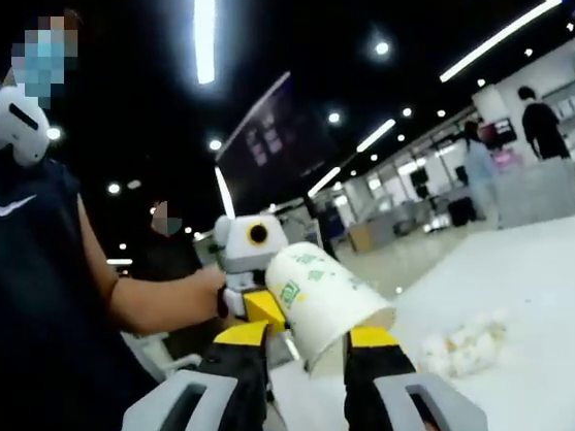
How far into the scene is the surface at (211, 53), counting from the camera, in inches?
About 47.6 in from the camera.
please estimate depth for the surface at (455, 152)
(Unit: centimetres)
Estimated at 395.4 cm.
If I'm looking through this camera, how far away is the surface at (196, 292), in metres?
Somewhere near 0.310 m.
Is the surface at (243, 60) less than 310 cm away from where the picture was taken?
yes
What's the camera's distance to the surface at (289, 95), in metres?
About 0.615 m.
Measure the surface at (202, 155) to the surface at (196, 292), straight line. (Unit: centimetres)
roughly 324.4 cm
